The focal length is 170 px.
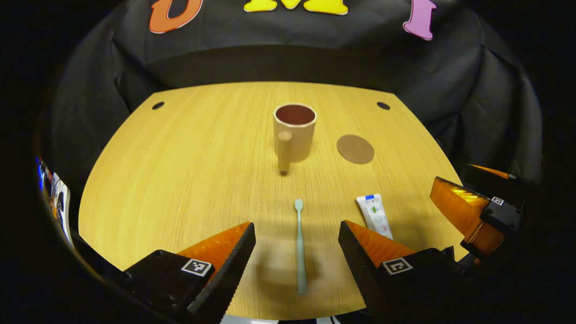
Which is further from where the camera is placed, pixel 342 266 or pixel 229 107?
pixel 229 107

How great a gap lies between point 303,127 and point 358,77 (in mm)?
576

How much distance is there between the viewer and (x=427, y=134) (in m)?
0.453

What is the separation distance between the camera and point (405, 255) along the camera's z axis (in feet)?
0.243

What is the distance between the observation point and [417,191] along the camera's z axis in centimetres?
28.6

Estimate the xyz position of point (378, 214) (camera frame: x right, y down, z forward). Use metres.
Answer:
(0.142, 0.096, 0.231)

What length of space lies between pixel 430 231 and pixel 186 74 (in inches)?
39.24

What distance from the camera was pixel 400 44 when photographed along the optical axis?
43.4 cm

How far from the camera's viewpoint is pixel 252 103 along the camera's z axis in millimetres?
465

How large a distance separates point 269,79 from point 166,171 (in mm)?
557

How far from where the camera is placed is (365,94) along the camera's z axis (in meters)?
0.585

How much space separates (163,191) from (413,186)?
1.649ft

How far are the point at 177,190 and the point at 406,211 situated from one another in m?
0.423

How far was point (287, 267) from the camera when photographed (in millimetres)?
195

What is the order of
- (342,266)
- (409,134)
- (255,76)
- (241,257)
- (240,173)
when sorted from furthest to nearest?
1. (255,76)
2. (409,134)
3. (240,173)
4. (342,266)
5. (241,257)

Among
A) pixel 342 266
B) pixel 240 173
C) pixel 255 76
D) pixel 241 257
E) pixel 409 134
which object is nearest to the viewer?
pixel 241 257

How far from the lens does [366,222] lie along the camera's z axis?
23.9cm

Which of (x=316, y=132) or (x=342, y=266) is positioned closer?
(x=342, y=266)

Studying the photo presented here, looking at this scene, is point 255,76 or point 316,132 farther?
point 255,76

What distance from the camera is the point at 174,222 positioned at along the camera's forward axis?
21.9 cm

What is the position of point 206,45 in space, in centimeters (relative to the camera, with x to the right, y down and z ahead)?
(-33.7, -51.6, 46.4)

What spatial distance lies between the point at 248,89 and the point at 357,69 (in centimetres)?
46.0

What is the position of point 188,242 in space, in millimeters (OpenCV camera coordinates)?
(-154, 139, 202)
